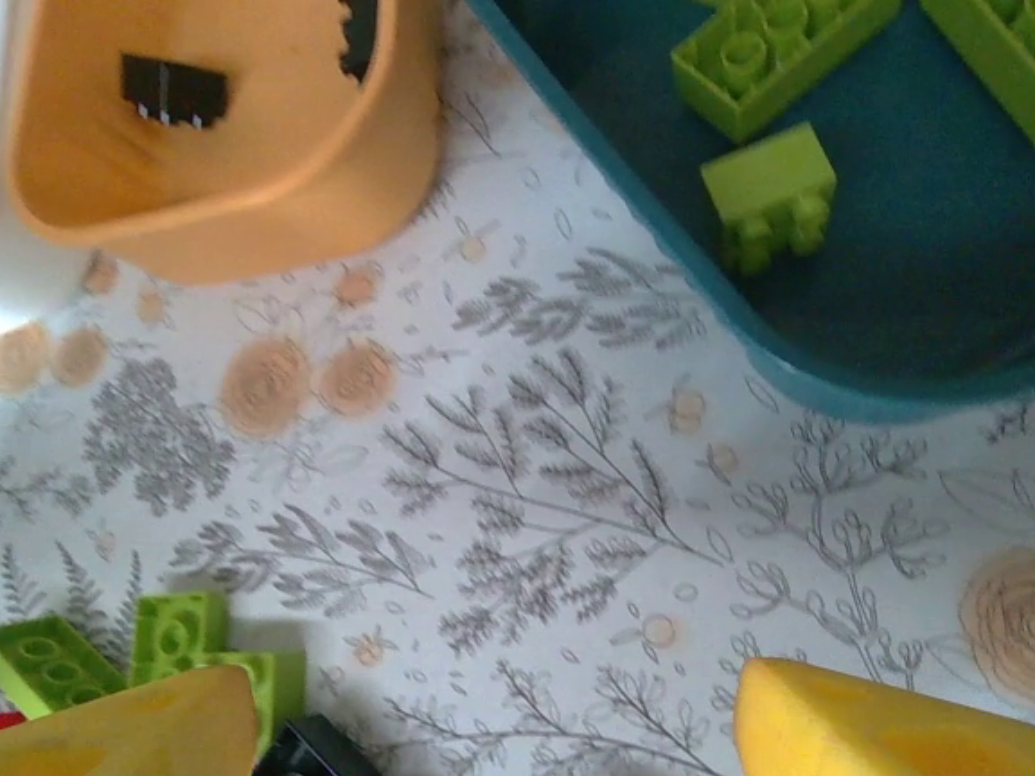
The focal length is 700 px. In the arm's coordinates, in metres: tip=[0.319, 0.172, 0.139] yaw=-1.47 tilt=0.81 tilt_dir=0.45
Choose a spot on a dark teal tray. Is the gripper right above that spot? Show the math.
Dark teal tray: at (910, 322)
Spot straight below the gripper: (638, 673)
Offset right in the picture ≈ 0.087 m
Offset up in the picture ≈ 0.096 m
Picture right, in the arm's axes = (cos(yaw), sin(yaw)) = (cos(-1.47), sin(-1.47)) = (0.101, -0.995)
Picture up, in the arm's axes = (-sin(yaw), cos(yaw)) = (0.995, 0.101)
Move = offset right · picture right + offset up · picture up = 0.087 · (0.101, -0.995) + 0.096 · (0.995, 0.101) = (0.104, -0.077) m
Goal = tip + move = (0.319, 0.172) + (0.104, -0.077) = (0.423, 0.095) m
Distance to move = √(0.104² + (-0.077)²) = 0.129 m
Lined up (within 0.02 m)? 0.129 ≥ 0.02, so no
